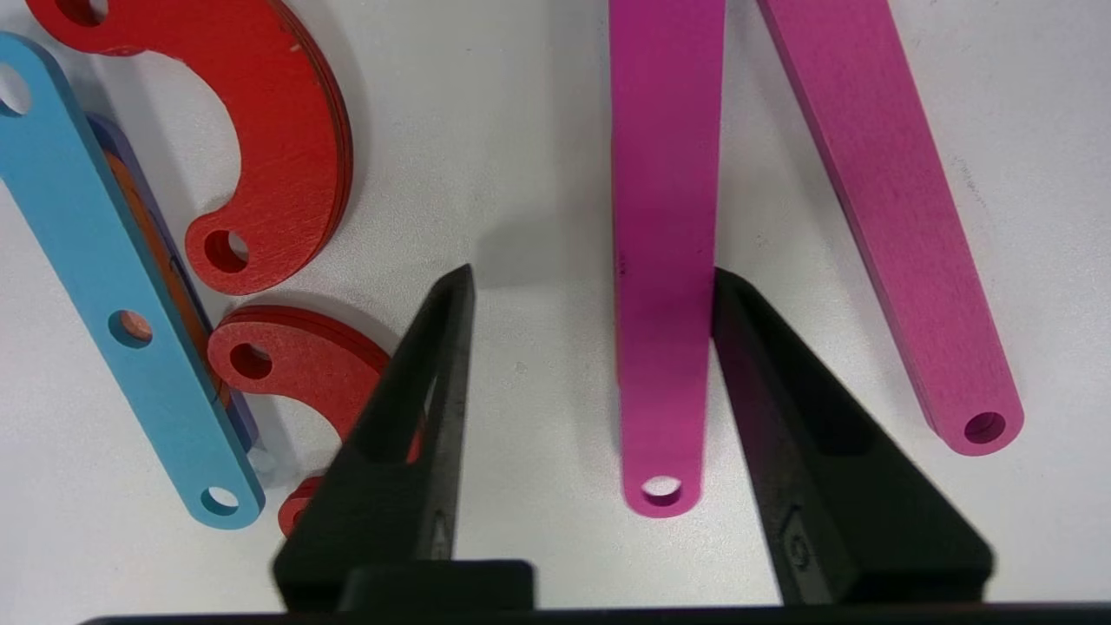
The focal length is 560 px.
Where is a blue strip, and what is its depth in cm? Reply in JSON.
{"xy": [113, 287], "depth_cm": 12.1}
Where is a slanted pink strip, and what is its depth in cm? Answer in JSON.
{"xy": [664, 259], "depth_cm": 10.8}
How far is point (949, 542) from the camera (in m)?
0.06
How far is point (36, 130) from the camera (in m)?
0.11
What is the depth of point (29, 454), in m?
0.16
